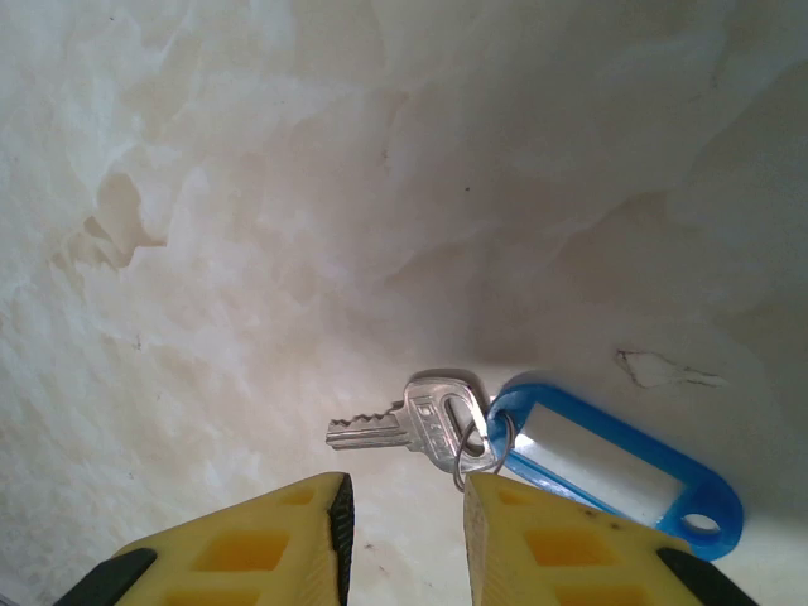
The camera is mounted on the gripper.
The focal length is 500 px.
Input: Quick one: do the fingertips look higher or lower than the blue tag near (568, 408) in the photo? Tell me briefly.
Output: The fingertips are lower in the photo.
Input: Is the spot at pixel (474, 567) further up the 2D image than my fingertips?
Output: No.
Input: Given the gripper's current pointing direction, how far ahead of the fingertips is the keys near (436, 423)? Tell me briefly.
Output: Around 1.0 inches to go.
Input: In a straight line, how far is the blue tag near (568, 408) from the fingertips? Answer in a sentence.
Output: The fingertips are 1.4 inches from the blue tag near (568, 408).
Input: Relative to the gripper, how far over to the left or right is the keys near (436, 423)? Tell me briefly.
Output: Roughly 0.3 inches right for the keys near (436, 423).
